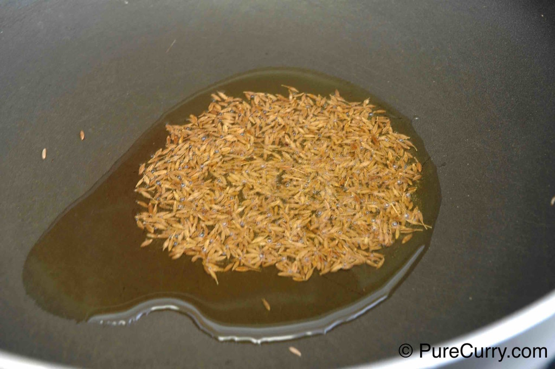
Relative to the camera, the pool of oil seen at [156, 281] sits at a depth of 19.5 cm.
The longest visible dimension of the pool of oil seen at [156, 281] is 13.0 cm.
